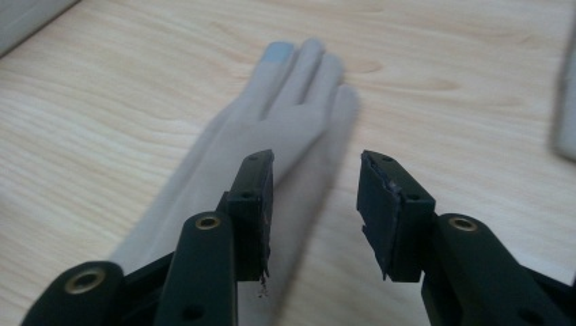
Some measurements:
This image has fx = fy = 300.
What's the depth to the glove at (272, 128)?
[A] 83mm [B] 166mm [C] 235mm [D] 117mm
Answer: [B]
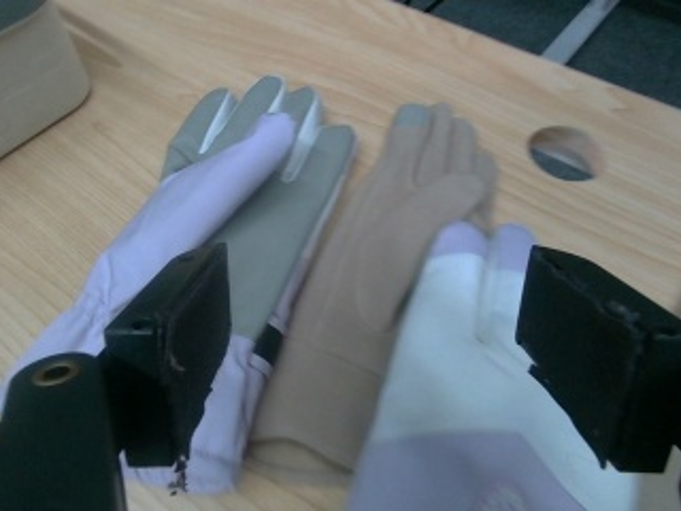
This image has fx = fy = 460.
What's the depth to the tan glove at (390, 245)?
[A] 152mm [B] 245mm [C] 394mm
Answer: [B]
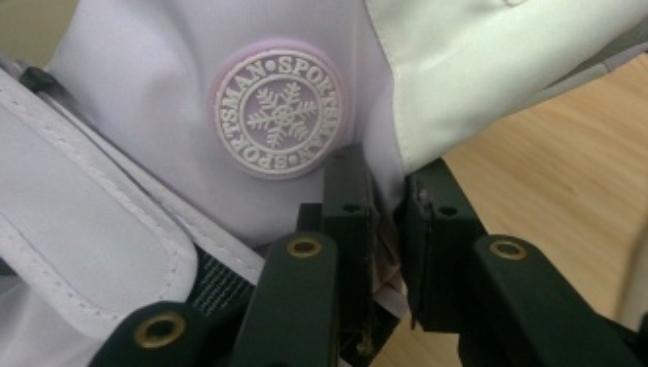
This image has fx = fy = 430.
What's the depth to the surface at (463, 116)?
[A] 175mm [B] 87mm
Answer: [B]
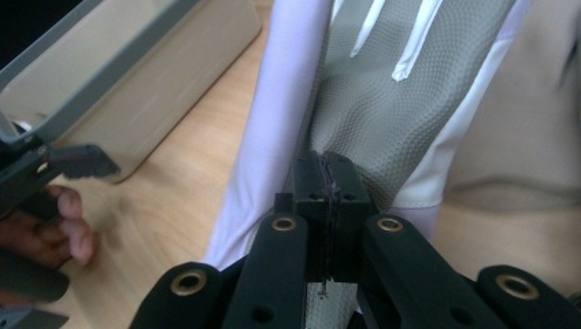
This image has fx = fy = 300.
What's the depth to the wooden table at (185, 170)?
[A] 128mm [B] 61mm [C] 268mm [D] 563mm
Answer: [C]
